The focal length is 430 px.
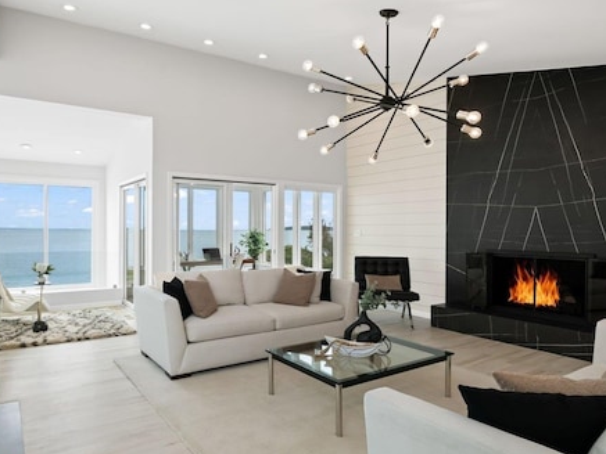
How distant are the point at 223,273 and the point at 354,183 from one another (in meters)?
3.59

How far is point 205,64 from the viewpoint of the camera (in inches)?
229

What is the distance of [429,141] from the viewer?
4.26 meters

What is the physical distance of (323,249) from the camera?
7365 millimetres

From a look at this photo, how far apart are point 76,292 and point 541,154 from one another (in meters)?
6.70

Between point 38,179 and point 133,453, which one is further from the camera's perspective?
point 38,179

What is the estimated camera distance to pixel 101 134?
19.2ft

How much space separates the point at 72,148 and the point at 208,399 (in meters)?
4.88

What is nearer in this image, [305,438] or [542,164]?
[305,438]

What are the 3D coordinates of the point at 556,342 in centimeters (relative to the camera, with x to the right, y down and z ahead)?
(262, 122, 485)

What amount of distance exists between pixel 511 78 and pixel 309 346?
4259 millimetres

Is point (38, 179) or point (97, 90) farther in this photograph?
point (38, 179)

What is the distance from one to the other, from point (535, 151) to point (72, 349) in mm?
5720

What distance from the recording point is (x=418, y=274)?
658 cm

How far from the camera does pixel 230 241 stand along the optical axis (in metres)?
6.35

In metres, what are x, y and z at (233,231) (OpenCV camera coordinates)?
(-1.06, 0.07, 6.38)

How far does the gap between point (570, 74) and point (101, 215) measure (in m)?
7.09

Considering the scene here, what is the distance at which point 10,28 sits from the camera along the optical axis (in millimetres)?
4255

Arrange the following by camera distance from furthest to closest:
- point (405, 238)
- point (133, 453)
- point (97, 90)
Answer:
point (405, 238), point (97, 90), point (133, 453)

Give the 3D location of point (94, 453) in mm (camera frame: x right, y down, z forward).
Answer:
(-1223, 1335, 2367)

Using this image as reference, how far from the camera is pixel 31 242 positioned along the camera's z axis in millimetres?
6956

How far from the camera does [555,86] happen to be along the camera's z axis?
17.3 ft

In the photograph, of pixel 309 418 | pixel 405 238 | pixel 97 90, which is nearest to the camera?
pixel 309 418
